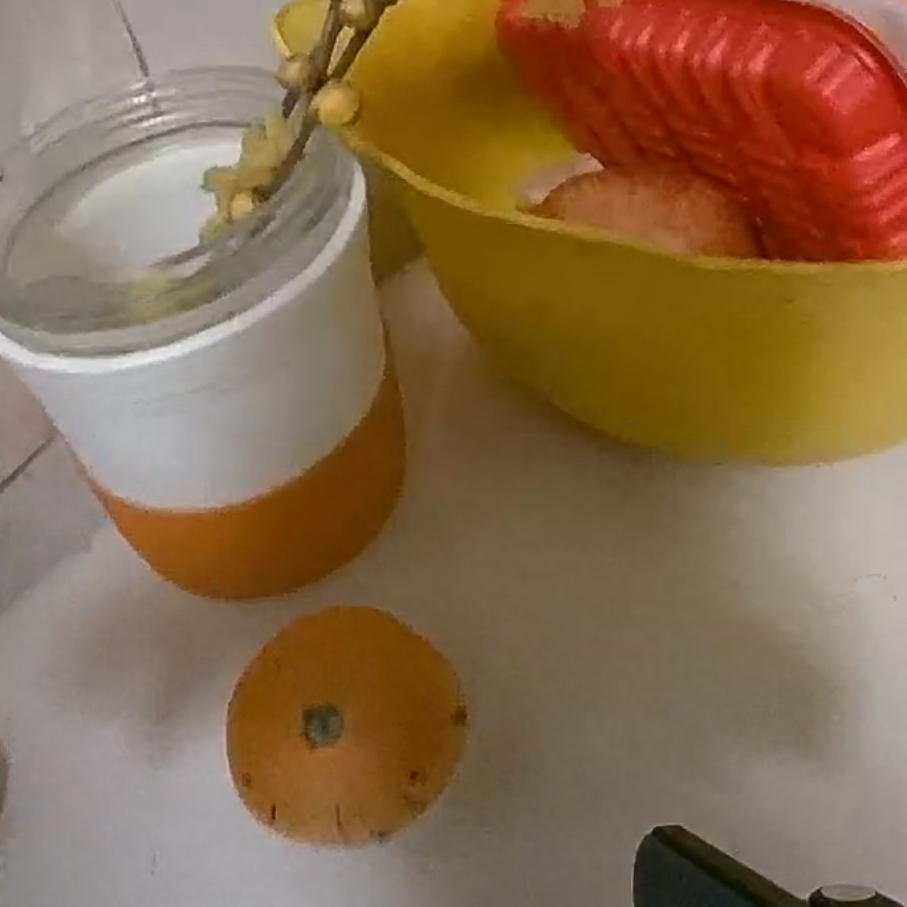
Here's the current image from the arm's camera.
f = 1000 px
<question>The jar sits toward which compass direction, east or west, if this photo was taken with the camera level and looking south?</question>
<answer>East.</answer>
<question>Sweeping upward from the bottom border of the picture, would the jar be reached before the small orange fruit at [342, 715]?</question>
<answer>No.</answer>
